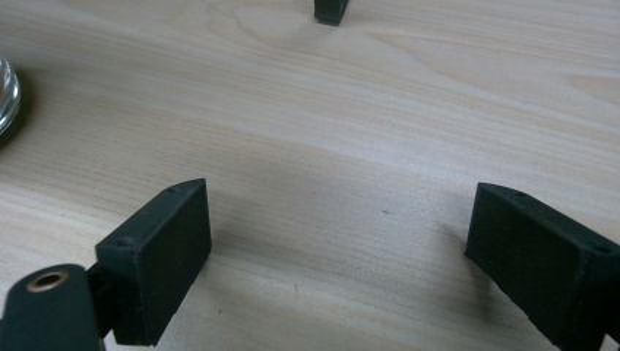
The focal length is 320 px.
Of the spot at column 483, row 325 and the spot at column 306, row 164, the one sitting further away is the spot at column 306, row 164.
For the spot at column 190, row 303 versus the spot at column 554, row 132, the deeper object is the spot at column 554, row 132.
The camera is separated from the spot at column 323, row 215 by 15 centimetres.
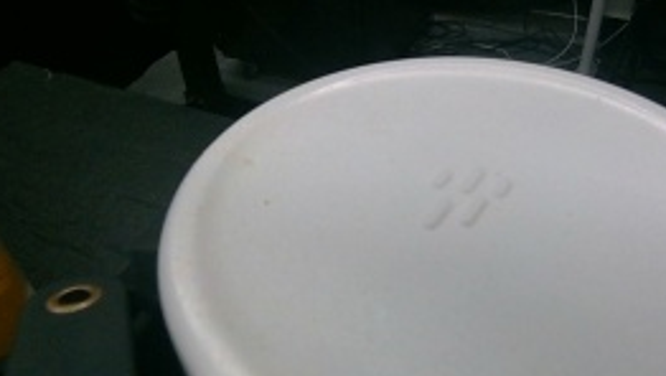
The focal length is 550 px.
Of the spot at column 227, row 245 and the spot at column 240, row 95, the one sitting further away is the spot at column 240, row 95.
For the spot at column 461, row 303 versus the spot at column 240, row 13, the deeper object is the spot at column 240, row 13.
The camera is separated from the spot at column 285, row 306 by 7 centimetres.
